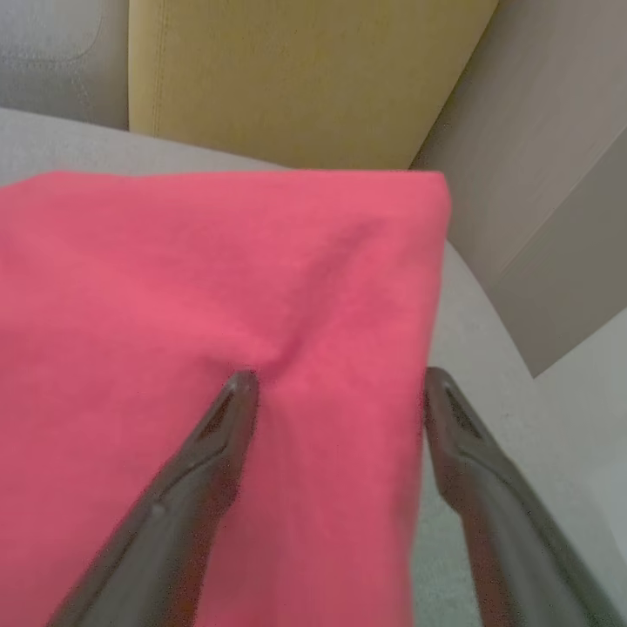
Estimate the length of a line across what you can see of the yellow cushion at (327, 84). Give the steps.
Actual size ≈ 31.5 cm
Opposite edges: (129, 84), (454, 84)
Size in the image = 454 − 129 = 325 px
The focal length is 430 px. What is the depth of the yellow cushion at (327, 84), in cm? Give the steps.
Distance = focal length × actual size ÷ size in the image = 430 × 31.5 ÷ 325 = 41.7 cm
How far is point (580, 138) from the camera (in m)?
0.327
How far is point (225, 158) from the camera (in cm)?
35.2
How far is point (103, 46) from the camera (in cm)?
45.0
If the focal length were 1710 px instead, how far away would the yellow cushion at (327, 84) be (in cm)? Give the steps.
Distance = focal length × actual size ÷ size in the image = 1710 × 31.5 ÷ 325 = 165.7 cm
